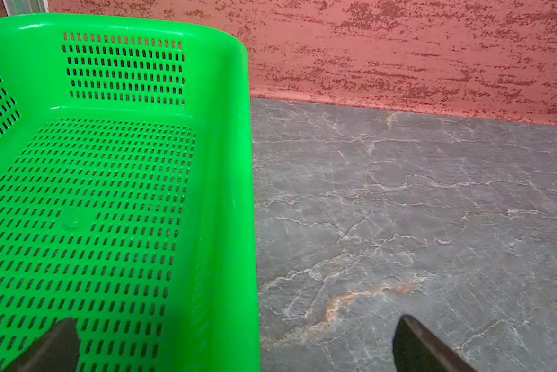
Q: Quick check: fingertips to the green basket at (x=236, y=166), along the approach axis, how far, in mm? Answer in a sentence.
A: Only counting the approach direction, the green basket at (x=236, y=166) is forward of the fingertip plane by 97 mm.
Q: In the left-right direction, how far is the green basket at (x=236, y=166) from the fingers, in mm? Answer in a sentence.
A: I need to move sideways to line up with the green basket at (x=236, y=166), and the move is 3 mm to the right.
